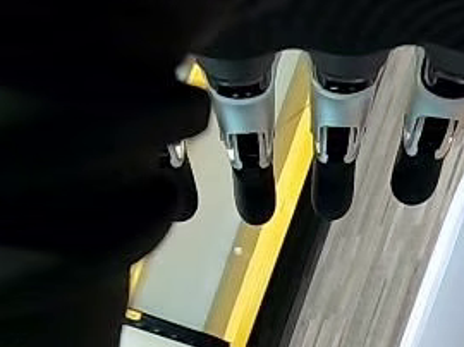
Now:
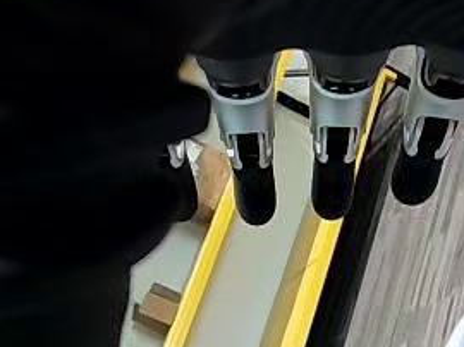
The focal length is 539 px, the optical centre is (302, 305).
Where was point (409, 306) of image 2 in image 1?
hidden
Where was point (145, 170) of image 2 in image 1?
on the gripper
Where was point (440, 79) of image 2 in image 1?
on the gripper
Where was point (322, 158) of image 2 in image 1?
on the gripper
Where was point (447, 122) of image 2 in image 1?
on the gripper
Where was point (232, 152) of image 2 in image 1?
on the gripper
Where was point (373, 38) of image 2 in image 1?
on the gripper
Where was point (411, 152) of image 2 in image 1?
on the gripper
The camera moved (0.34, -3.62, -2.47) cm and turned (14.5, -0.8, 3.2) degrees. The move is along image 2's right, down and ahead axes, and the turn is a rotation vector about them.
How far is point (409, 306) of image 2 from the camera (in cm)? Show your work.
Match in image 1: hidden, so can't triangulate
Depth ≈ 136.6 cm
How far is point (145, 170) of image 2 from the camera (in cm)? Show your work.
Match in image 1: it moves with the camera, so can't triangulate
Depth ≈ 6.8 cm
